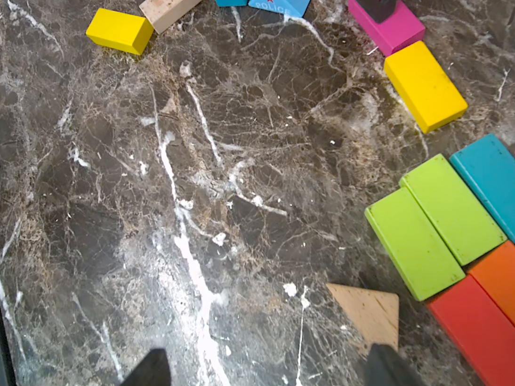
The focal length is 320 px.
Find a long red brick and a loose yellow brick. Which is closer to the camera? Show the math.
Long red brick: at (491, 340), depth ≈ 17.3 cm
Loose yellow brick: at (118, 30), depth ≈ 30.2 cm
Compare the depths: 17.3 < 30.2
Answer: long red brick
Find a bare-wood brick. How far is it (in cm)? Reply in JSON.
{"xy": [172, 0], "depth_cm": 29.8}
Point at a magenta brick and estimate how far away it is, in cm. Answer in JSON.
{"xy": [399, 30], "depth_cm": 23.7}
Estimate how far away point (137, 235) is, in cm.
25.6
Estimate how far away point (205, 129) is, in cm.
26.9
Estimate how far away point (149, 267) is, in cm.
24.6
